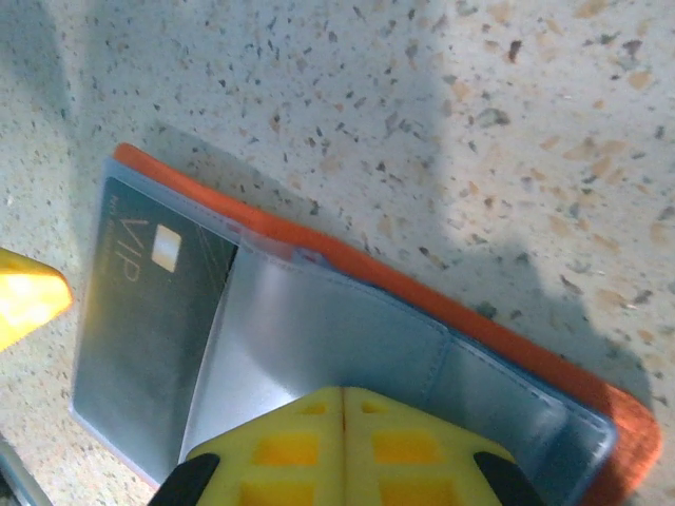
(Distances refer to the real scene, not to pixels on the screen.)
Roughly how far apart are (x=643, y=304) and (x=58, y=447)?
24.3cm

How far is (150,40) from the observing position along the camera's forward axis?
13.0cm

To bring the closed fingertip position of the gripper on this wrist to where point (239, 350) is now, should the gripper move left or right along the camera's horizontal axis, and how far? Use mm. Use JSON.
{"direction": "left", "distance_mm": 26}

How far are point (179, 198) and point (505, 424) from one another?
90 mm

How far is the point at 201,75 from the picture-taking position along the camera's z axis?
0.118 meters

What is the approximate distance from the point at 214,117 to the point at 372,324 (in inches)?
2.97

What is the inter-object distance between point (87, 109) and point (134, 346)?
3.77 inches

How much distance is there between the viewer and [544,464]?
2.82 inches

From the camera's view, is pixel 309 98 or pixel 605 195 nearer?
pixel 605 195

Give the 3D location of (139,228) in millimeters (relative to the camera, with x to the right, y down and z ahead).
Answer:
(-55, -8, 113)

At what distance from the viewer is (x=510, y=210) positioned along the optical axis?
77 mm

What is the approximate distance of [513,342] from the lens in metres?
0.077

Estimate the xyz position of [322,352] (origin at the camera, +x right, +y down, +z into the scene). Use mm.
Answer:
(-4, 21, 91)

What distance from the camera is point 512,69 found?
0.074 meters

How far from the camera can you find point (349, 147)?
9.4 cm

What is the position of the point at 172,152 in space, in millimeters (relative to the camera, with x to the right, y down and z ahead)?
(-52, -33, 129)

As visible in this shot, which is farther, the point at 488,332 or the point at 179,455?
the point at 179,455

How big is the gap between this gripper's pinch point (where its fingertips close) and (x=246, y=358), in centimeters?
2.7

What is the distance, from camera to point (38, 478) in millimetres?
216

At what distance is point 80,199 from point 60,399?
98 millimetres

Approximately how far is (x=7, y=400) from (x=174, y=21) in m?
0.230

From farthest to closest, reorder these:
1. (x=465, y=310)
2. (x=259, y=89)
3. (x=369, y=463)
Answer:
1. (x=259, y=89)
2. (x=465, y=310)
3. (x=369, y=463)

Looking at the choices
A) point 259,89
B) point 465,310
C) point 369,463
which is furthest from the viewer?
point 259,89

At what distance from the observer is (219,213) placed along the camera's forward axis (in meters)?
0.101

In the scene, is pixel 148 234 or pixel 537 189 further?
pixel 148 234

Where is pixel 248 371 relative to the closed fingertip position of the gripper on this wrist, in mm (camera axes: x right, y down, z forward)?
(-24, -7, 8)

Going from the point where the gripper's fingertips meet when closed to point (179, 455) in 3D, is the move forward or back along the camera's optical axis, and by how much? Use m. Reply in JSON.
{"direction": "forward", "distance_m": 0.023}
